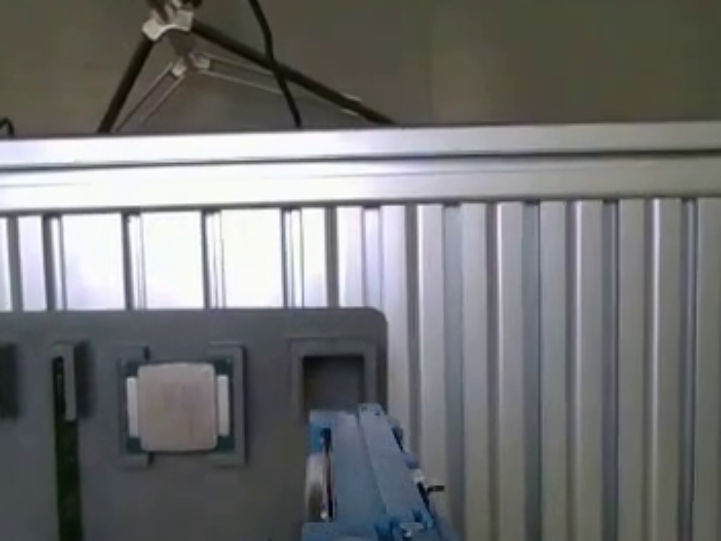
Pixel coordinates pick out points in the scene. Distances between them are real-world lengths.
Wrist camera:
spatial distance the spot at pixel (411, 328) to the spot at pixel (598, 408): 10 cm
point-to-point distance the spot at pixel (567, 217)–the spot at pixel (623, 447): 12 cm
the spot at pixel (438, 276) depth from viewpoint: 41 cm
